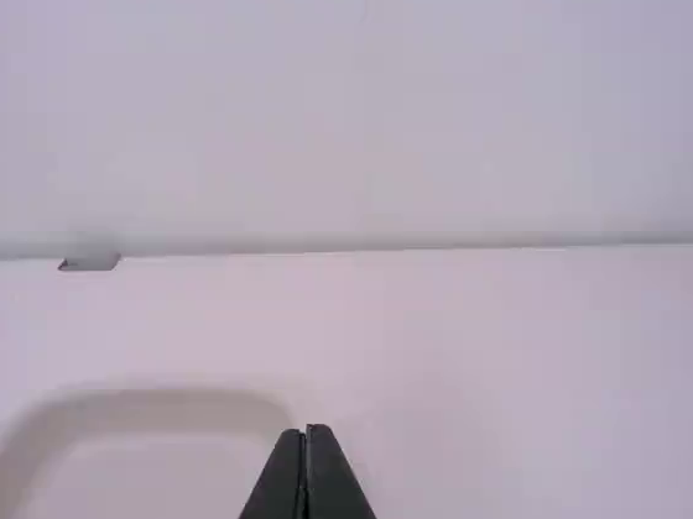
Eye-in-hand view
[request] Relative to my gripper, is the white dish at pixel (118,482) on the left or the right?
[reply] Confirmed: left.
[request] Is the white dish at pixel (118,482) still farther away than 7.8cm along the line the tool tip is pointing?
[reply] Yes.
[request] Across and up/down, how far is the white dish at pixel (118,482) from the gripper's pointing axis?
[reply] The gripper should go 12.0cm left and 17.7cm down.
